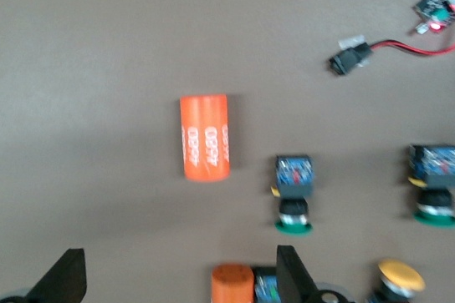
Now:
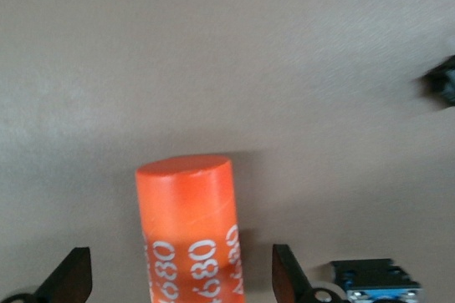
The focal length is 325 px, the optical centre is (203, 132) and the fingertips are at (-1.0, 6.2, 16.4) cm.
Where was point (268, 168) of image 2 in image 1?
[246, 104]
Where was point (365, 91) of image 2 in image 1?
[298, 66]
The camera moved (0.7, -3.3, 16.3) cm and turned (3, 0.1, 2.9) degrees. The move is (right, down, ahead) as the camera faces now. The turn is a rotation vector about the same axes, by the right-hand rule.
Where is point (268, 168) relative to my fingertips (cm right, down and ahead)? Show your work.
In image 1: (246, 104)
Lens distortion: small
Without the rotation = (246, 104) rotated by (-3, -0.1, -2.9) degrees = (244, 119)
Shift in y = 119 − 168 = -49 px
Pixels from centre = 119 − 132 = -13 px
Depth = (focal length × move down − pixels from centre × move ahead) ÷ shift = (325 × (-3.3) − (-13) × 16.3) ÷ (-49) = (-1072.5 − (-211.9)) ÷ (-49) = -860.6 ÷ (-49) = 17.6 cm
Right of the camera = (x − centre x) × depth ÷ focal length = (268 − 203) × 17.6 ÷ 325 = 3.5 cm
Down from the camera = (y − centre y) × depth ÷ focal length = (168 − 132) × 17.6 ÷ 325 = 1.9 cm
Offset = (right, down, depth) − fingertips = (3.5, 1.9, 17.6) − (-1.0, 6.2, 16.4) = (4.5, -4.3, 1.2) cm
Between the fingers? no
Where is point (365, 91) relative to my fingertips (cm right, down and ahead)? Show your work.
In image 1: (298, 66)
Lens distortion: small
Without the rotation = (298, 66) rotated by (-3, -0.1, -2.9) degrees = (293, 79)
Shift in x = 293 − 365 = -72 px
Pixels from centre = 293 − 203 = 90 px
Depth = (focal length × move right − pixels from centre × move ahead) ÷ shift = (325 × 0.7 − 90 × 16.3) ÷ (-72) = (227.5 − 1467) ÷ (-72) = -1239.5 ÷ (-72) = 17.2 cm
Right of the camera = (x − centre x) × depth ÷ focal length = (365 − 203) × 17.2 ÷ 325 = 8.6 cm
Down from the camera = (y − centre y) × depth ÷ focal length = (91 − 132) × 17.2 ÷ 325 = -2.2 cm
Offset = (right, down, depth) − fingertips = (8.6, -2.2, 17.2) − (-1.0, 6.2, 16.4) = (9.6, -8.4, 0.8) cm
Between the fingers? no
